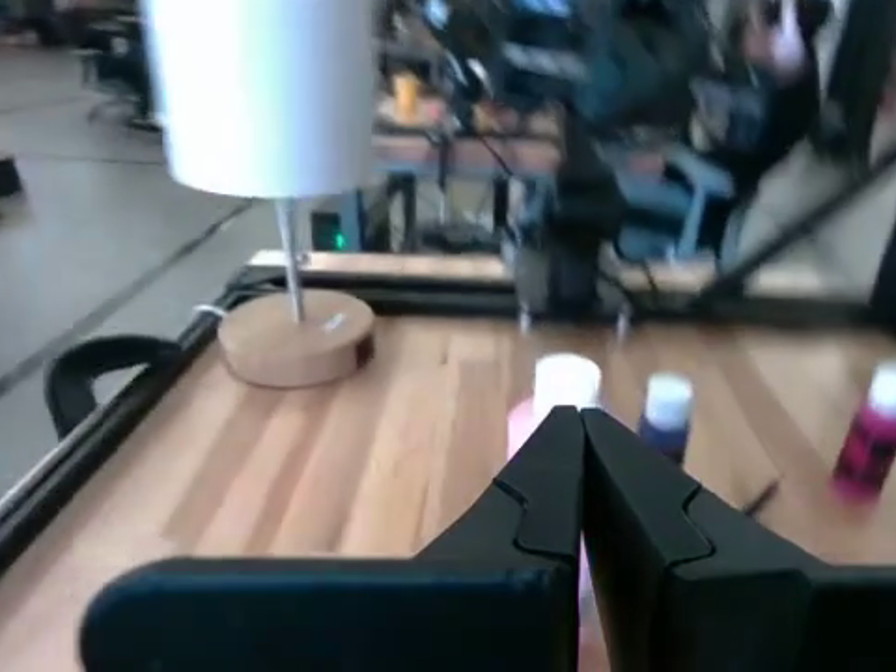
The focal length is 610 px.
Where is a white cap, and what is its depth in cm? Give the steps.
Pixel: (667, 391)
Opposite edges: (668, 374), (668, 428)
Apparent span = 428 - 374 = 54 px
Actual span ~ 3.3 cm
Distance = focal length * actual span / apparent span = 610 * 3.3 / 54 = 37.3 cm
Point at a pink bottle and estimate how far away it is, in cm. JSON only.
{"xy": [880, 428], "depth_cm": 40.3}
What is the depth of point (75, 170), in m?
4.20
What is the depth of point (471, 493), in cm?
42.0
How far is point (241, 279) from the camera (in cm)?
67.2
